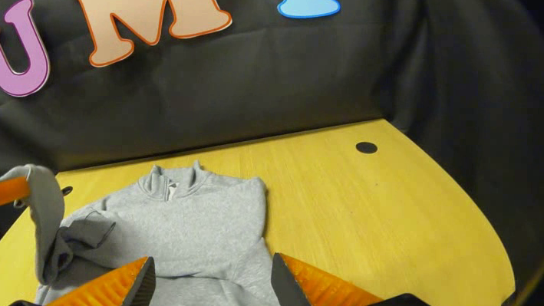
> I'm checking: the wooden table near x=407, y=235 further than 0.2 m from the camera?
Yes
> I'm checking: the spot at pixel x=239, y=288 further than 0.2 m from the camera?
Yes
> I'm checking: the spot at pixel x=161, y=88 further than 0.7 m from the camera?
No
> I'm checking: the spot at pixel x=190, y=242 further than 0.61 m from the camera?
No
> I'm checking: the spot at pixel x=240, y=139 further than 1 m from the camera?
No
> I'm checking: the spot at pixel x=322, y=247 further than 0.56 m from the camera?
No
